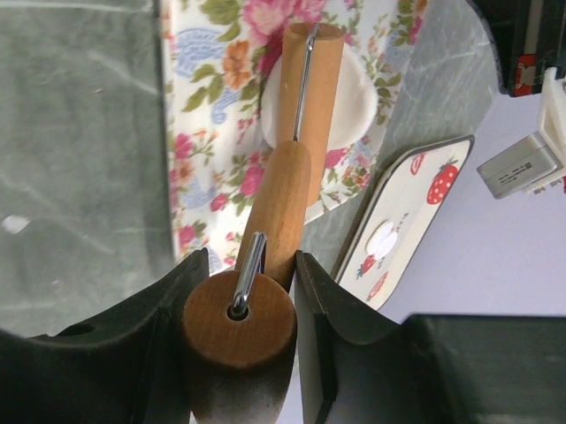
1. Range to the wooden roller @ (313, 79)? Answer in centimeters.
~19.5 cm.
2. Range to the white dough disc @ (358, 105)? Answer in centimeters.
~23.8 cm.
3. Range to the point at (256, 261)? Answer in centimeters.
~11.3 cm.
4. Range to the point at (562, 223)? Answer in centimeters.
~56.6 cm.
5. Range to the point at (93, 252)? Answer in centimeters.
~20.1 cm.
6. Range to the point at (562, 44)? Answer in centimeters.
~19.0 cm.
